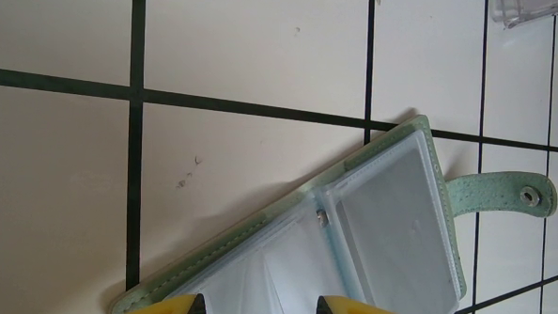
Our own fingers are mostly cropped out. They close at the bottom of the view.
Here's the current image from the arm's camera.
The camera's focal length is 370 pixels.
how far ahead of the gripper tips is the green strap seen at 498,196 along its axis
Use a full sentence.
The approach-axis offset between the TCP and the green strap seen at 498,196 is 0.098 meters.
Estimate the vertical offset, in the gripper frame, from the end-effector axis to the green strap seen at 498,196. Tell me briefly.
It's 0.021 meters down in the gripper's frame.
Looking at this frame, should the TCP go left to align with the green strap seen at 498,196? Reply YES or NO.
NO
